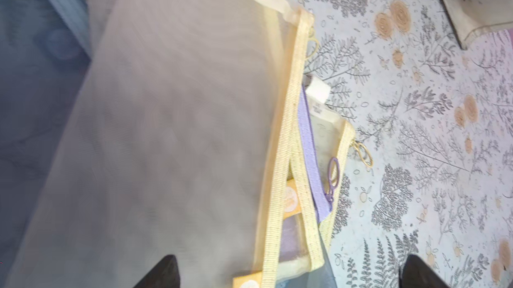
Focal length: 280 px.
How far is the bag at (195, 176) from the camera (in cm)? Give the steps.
Actual size ~ 12.4 cm
Opposite edges: (66, 127), (283, 210)
Size in the image = sqrt((283 - 66)**2 + (210 - 127)**2) = 232 px
Distance = focal length * actual size / size in the image = 280 * 12.4 / 232 = 15.0 cm
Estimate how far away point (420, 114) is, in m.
0.327
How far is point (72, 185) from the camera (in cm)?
14.0
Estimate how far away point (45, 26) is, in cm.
14.4
